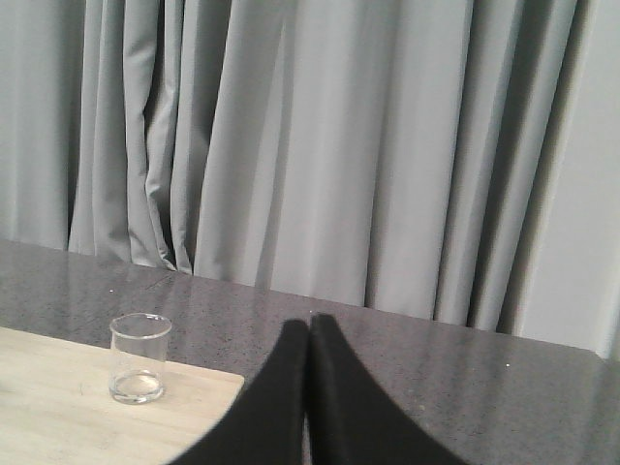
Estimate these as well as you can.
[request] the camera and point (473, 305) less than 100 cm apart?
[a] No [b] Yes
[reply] b
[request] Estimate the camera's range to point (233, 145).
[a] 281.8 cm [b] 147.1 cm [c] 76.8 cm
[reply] c
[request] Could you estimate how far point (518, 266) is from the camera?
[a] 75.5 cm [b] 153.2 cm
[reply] a
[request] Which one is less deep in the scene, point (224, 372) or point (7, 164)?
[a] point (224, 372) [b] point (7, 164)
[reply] a
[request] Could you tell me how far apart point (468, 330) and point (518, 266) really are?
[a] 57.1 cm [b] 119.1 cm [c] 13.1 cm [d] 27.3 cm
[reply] c
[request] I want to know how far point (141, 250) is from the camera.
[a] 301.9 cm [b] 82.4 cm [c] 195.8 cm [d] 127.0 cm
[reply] b
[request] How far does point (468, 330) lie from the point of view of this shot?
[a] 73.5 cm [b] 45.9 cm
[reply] a
